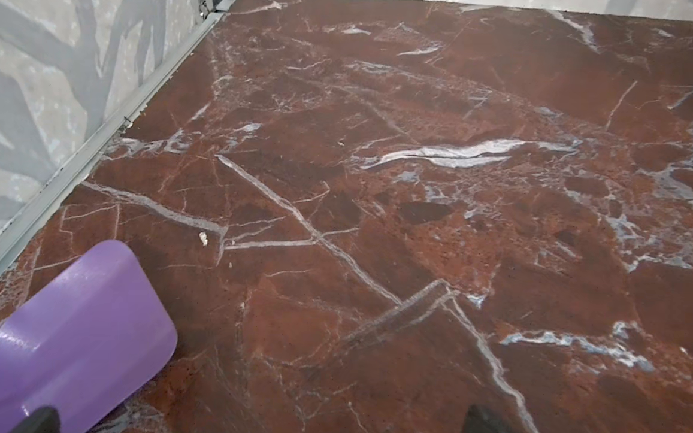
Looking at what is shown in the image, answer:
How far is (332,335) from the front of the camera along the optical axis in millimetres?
188

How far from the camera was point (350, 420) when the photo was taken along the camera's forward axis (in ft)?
0.552

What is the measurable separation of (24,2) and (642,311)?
1.308 feet

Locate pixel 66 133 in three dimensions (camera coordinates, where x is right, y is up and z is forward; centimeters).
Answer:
(-23.9, 6.6, 30.0)

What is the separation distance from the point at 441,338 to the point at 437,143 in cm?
12.2

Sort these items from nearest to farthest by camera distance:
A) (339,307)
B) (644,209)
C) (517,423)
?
(517,423)
(339,307)
(644,209)

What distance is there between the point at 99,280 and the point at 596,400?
211mm

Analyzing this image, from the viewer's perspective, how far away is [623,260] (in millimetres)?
226

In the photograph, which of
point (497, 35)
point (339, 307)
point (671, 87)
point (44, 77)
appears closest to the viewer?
point (339, 307)

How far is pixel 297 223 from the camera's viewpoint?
0.225 meters

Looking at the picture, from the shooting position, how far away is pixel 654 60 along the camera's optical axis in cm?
33.3

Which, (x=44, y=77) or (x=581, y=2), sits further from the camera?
(x=581, y=2)

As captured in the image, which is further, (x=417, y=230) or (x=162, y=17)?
(x=162, y=17)

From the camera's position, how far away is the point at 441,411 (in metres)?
0.174

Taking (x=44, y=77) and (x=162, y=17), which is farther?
(x=162, y=17)

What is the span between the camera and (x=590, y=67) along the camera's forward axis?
32.6 cm

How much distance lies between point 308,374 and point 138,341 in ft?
0.239

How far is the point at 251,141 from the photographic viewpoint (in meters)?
0.263

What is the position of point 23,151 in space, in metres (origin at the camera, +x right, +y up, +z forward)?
(-0.249, 0.047, 0.265)

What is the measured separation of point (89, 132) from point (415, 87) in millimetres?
281

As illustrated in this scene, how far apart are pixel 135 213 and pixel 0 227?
0.140 metres

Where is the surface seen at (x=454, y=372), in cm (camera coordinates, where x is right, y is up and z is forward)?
(4.2, -6.1, 18.5)

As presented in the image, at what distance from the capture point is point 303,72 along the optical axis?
313 mm
